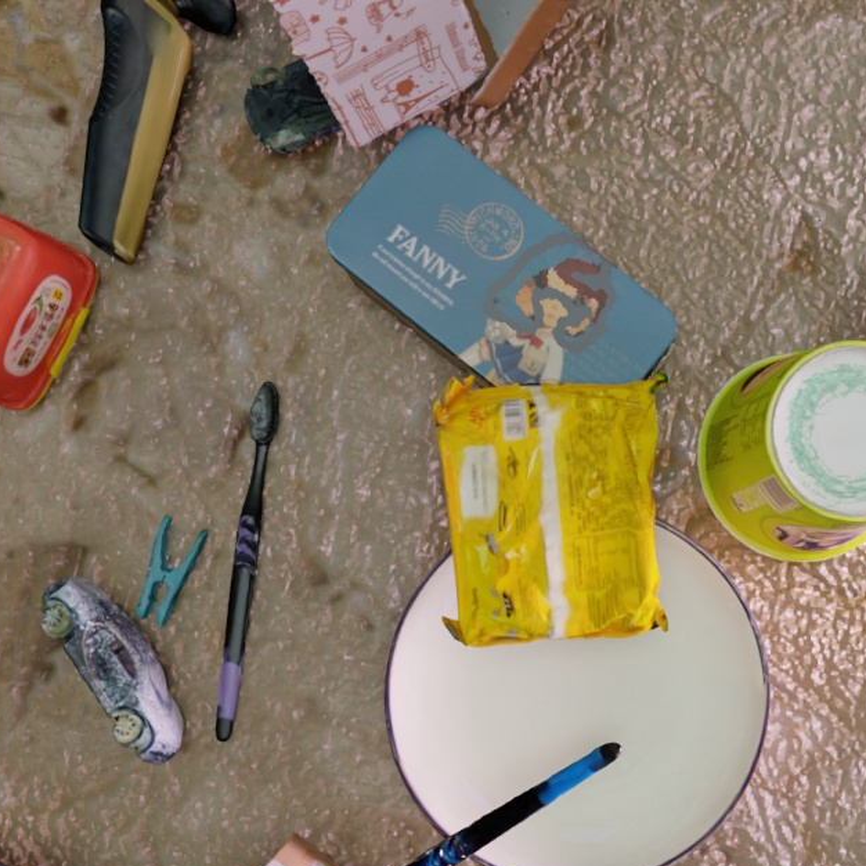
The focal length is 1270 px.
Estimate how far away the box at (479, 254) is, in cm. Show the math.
Endpoints: (373, 172), (640, 380)
Physical size ≈ 17.2 cm
Size in pixels = √((640 − 373)² + (380 − 172)²) = 338 px
Depth = focal length × physical size ÷ size in pixels = 1270 × 17.2 ÷ 338 = 64.6 cm
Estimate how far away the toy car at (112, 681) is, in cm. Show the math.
Endpoints: (59, 581), (174, 755)
Physical size ≈ 10.5 cm
Size in pixels = √((174 − 59)² + (755 − 581)²) = 209 px
Depth = focal length × physical size ÷ size in pixels = 1270 × 10.5 ÷ 209 = 63.8 cm
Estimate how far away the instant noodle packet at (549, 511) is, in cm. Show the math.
Endpoints: (549, 384), (549, 638)
Physical size ≈ 11.9 cm
Size in pixels = 638 − 384 = 254 px
Depth = focal length × physical size ÷ size in pixels = 1270 × 11.9 ÷ 254 = 59.5 cm
